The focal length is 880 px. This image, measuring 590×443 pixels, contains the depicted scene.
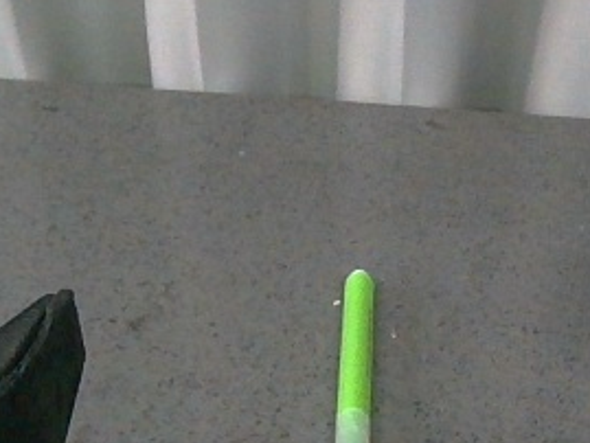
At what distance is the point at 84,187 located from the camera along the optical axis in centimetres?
57.3

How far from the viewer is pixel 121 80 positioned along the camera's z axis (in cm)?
73.4

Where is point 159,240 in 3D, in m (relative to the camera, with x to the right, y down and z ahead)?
(-0.080, 0.010, 0.530)

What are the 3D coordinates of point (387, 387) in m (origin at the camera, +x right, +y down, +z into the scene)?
(0.046, 0.081, 0.436)

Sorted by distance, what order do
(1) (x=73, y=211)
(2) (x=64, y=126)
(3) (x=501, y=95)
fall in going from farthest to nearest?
1. (3) (x=501, y=95)
2. (2) (x=64, y=126)
3. (1) (x=73, y=211)

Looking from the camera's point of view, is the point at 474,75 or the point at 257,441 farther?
the point at 474,75

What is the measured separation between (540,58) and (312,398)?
349mm

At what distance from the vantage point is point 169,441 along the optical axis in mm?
411

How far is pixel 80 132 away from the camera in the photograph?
2.070ft

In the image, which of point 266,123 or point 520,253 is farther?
point 266,123

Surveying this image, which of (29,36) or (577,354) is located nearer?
(577,354)

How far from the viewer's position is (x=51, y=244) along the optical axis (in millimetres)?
527

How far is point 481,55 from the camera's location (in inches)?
26.40

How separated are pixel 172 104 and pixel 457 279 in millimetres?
277

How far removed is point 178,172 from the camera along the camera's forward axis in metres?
0.59

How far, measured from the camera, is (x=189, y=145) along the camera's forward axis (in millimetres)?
618

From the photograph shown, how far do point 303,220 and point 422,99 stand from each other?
0.18 metres

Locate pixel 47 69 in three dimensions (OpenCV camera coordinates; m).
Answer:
(-0.197, -0.122, 0.702)

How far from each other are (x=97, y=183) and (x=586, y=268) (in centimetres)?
31.2

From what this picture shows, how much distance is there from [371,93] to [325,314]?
0.808 feet

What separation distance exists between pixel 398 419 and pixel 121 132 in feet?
1.03

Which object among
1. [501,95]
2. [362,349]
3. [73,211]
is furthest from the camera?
[501,95]

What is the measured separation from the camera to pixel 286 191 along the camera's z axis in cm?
57.2
